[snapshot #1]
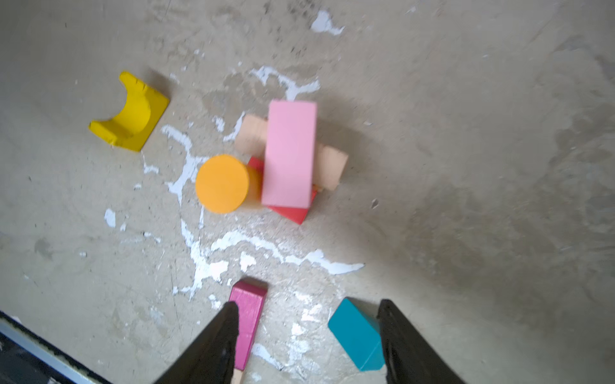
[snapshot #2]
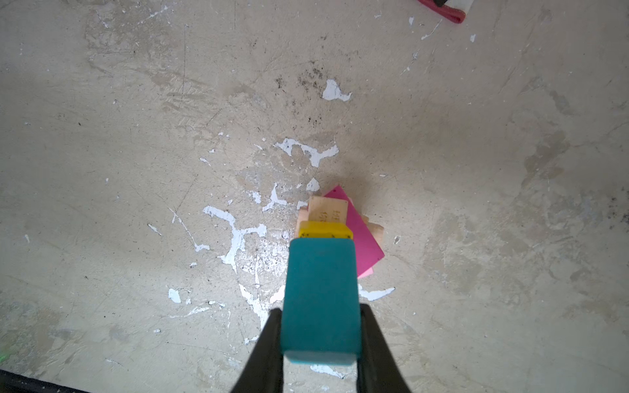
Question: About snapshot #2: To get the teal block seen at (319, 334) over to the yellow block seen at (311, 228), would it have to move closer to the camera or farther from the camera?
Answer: farther

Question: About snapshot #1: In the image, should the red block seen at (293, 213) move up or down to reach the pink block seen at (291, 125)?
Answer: up

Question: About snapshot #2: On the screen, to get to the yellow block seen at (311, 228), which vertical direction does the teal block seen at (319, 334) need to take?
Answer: up

